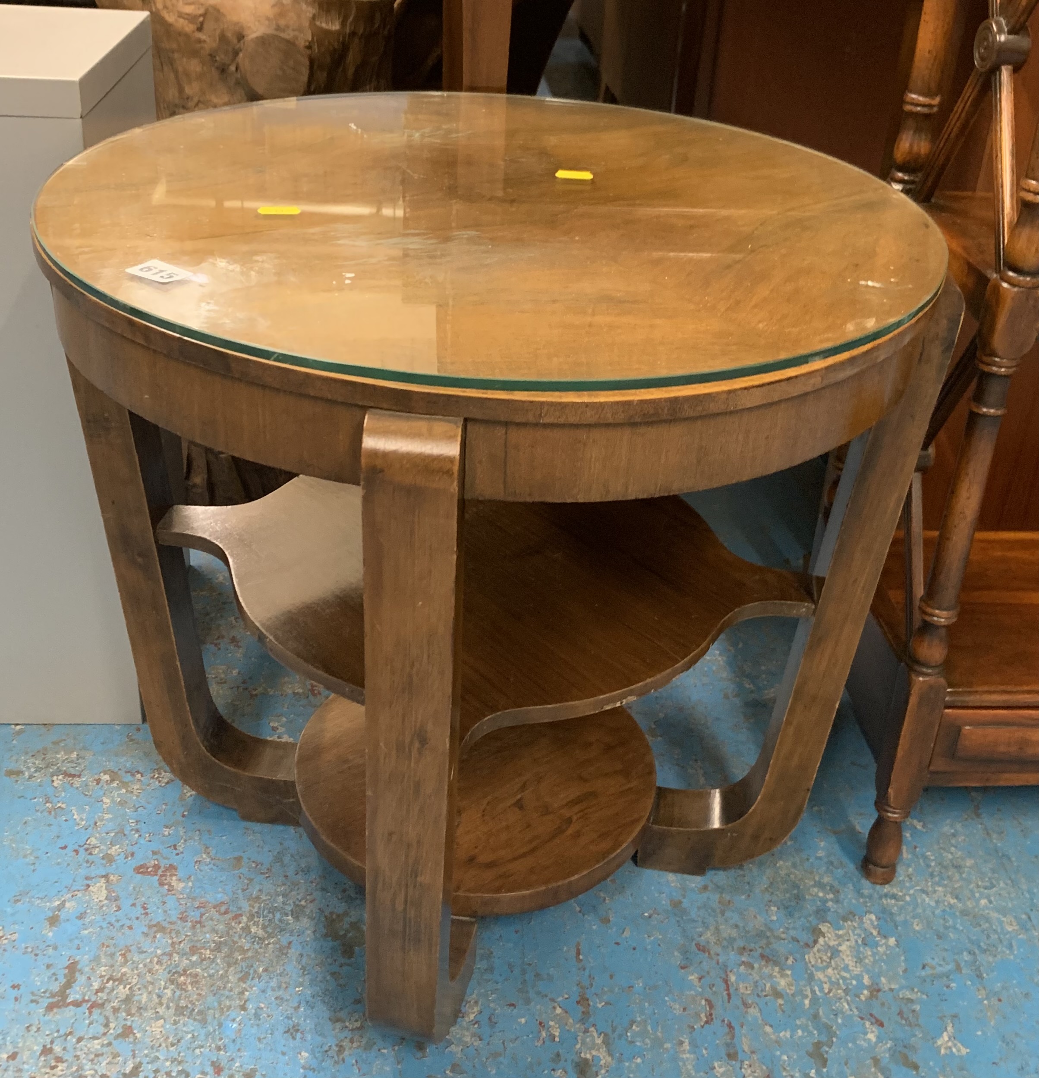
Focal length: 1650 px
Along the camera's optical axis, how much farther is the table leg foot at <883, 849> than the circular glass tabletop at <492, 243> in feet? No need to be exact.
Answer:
1
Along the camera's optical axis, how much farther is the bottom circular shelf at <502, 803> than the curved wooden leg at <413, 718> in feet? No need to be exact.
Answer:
1
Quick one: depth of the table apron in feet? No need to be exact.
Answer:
3
